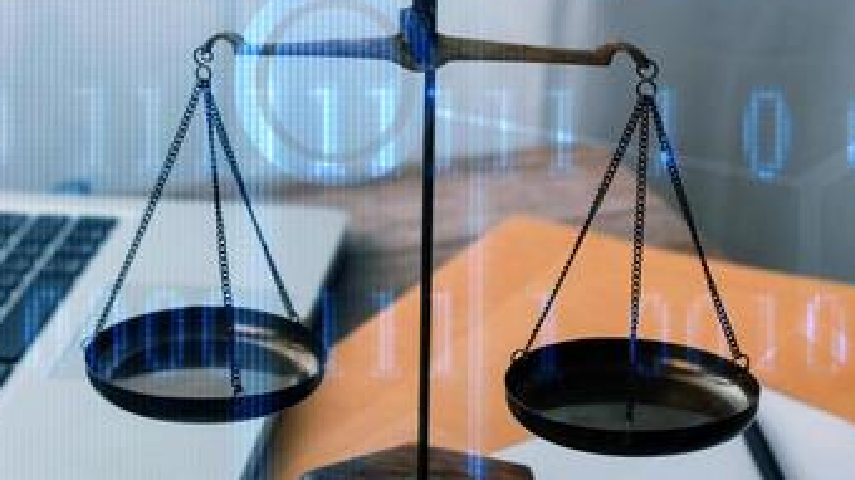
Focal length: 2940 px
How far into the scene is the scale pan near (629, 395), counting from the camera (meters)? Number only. 0.963
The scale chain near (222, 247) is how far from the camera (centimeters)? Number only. 95.5
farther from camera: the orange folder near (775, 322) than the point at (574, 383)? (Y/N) Y
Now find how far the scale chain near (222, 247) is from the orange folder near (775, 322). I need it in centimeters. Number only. 38.9
